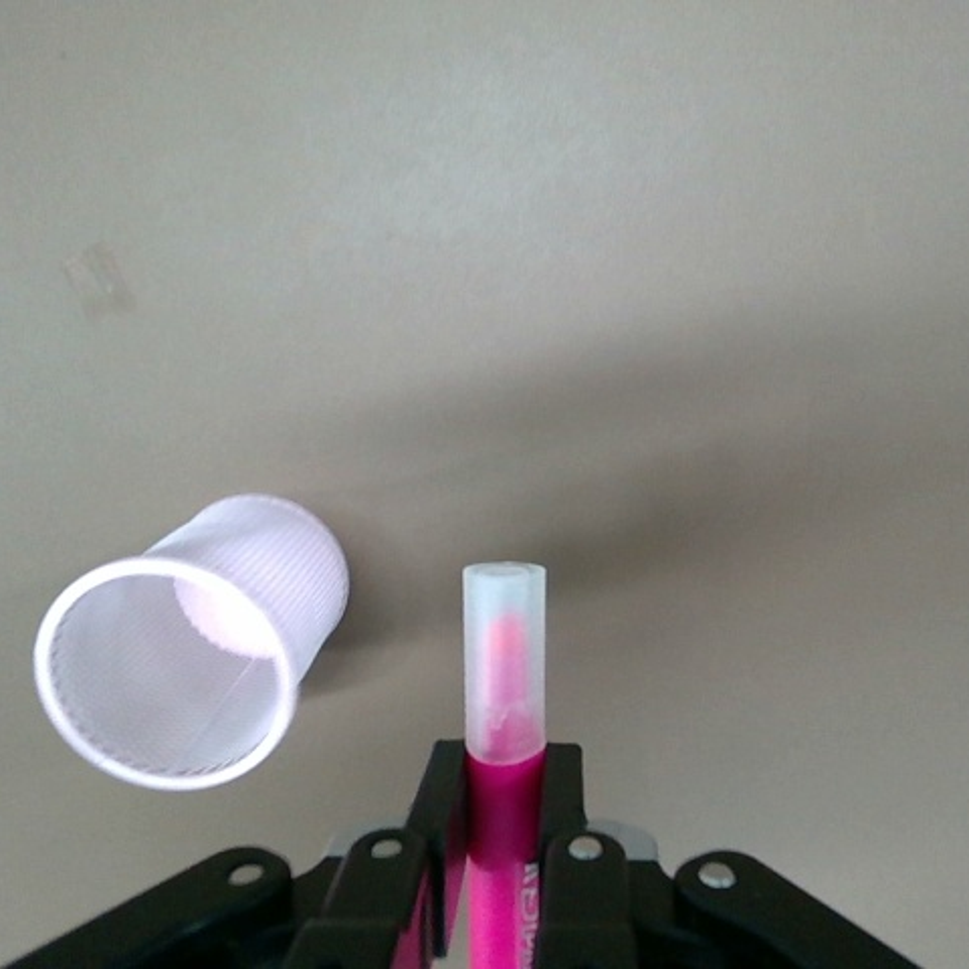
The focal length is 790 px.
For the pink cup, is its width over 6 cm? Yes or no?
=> yes
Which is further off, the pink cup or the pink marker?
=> pink cup
